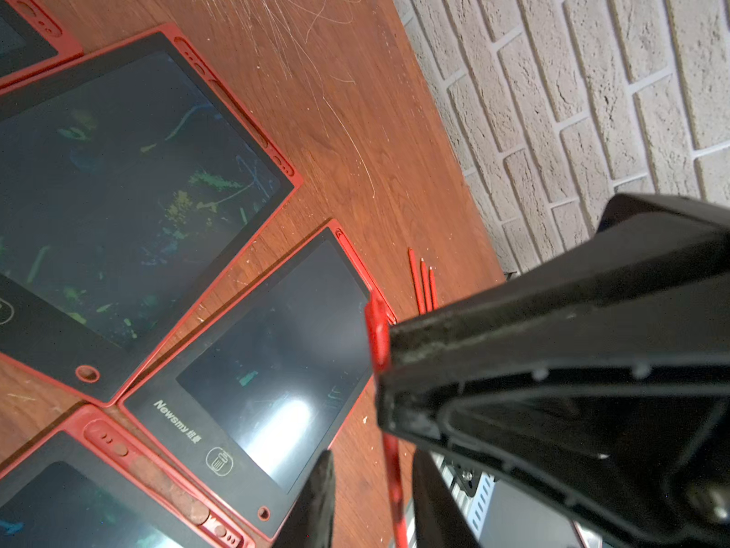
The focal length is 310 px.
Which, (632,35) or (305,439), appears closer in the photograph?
(305,439)

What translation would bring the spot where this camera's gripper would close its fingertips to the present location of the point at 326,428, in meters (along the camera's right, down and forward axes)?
(-0.037, 0.075, 0.176)

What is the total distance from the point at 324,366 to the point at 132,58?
258 millimetres

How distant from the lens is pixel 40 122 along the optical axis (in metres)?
0.187

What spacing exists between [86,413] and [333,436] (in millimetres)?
172

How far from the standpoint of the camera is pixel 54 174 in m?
0.186

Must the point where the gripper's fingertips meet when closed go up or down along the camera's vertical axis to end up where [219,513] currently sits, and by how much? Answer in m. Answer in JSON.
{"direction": "down", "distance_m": 0.097}

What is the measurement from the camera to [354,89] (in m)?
0.380

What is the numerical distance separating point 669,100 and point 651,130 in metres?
0.035

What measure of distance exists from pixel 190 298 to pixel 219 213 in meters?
0.065

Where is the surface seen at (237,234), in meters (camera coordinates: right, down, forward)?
(-0.100, -0.029, 0.249)

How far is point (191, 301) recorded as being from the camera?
21.9 cm

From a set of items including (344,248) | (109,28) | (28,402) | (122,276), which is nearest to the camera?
(28,402)

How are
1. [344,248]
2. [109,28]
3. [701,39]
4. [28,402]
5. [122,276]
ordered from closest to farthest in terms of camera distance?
[28,402]
[122,276]
[109,28]
[344,248]
[701,39]

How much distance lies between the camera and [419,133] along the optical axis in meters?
0.469

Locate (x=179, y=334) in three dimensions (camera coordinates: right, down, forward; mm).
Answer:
(-124, 38, 211)

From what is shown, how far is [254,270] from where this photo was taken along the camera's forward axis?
0.832ft

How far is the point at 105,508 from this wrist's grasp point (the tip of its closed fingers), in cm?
18.0

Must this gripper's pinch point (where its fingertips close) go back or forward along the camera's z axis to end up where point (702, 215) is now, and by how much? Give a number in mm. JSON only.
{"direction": "back", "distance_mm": 29}

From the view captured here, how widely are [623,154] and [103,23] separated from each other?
596mm

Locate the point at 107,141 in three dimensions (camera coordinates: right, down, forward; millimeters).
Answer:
(-164, -79, 205)

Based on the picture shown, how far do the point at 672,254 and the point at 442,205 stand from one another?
429mm

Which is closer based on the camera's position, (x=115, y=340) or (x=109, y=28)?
(x=115, y=340)

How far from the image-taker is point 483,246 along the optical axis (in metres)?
0.558

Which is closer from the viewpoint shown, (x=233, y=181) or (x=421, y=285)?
(x=233, y=181)

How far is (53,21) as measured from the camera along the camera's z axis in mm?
200

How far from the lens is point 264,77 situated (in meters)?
0.296
